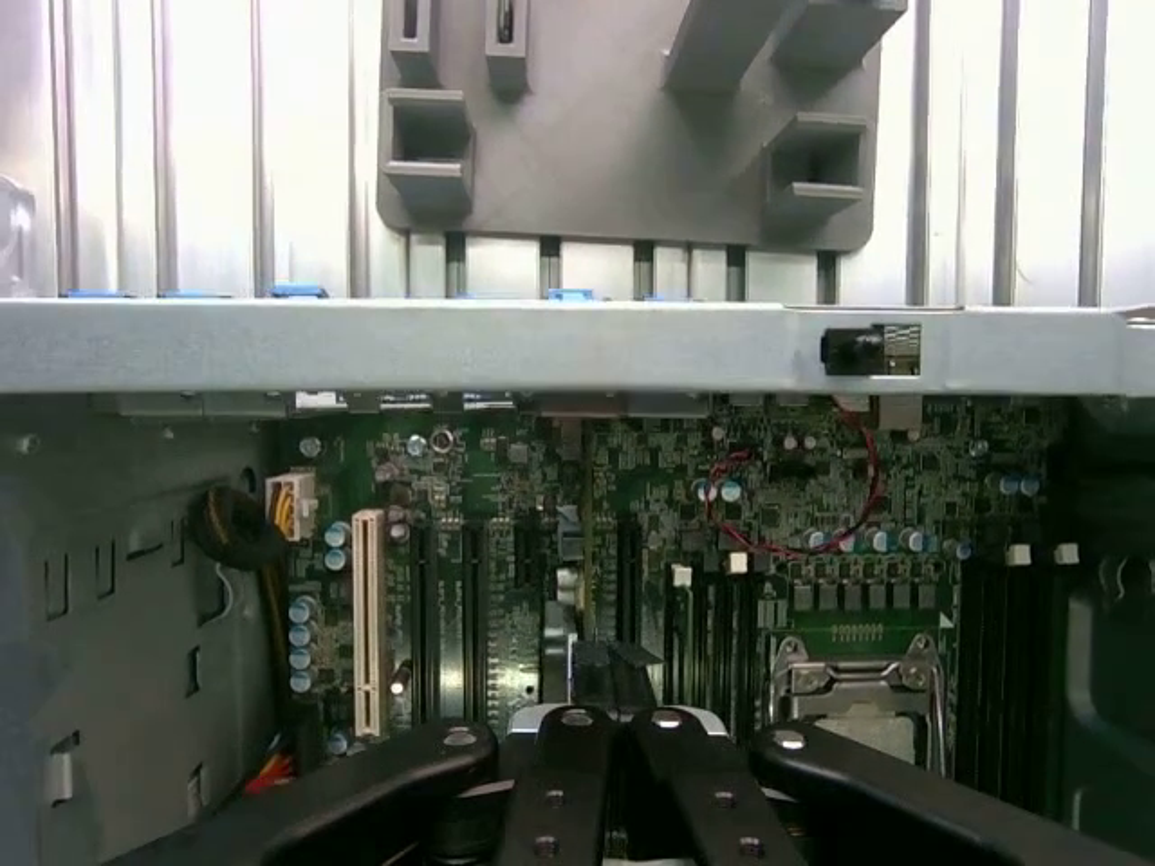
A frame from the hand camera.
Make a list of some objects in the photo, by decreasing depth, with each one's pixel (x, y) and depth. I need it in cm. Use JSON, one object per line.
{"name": "silver metal bar", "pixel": [1090, 246], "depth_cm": 31.2}
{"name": "silver metal bar", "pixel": [1004, 275], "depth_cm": 31.1}
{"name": "silver metal bar", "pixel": [917, 262], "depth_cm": 30.9}
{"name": "gray plastic tray", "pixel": [699, 121], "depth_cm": 29.5}
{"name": "black memory slot", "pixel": [970, 650], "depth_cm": 29.3}
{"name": "silver metal bar", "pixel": [65, 239], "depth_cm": 29.1}
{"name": "black memory slot", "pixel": [722, 697], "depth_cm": 28.9}
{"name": "black memory slot", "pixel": [674, 654], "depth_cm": 28.7}
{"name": "green circuit board", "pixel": [654, 533], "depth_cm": 28.6}
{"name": "black memory slot", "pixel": [744, 589], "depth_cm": 28.5}
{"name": "black memory slot", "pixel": [699, 601], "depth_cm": 28.5}
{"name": "black memory slot", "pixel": [628, 581], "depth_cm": 28.4}
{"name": "black memory slot", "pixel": [475, 549], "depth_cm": 28.3}
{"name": "black memory slot", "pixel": [425, 621], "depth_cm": 28.1}
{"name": "red wire", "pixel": [737, 459], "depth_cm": 28.0}
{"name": "beige connector slot", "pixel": [369, 525], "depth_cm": 27.0}
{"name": "black cable bundle", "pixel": [231, 527], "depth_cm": 22.0}
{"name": "silver metal bar", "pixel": [46, 345], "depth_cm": 12.7}

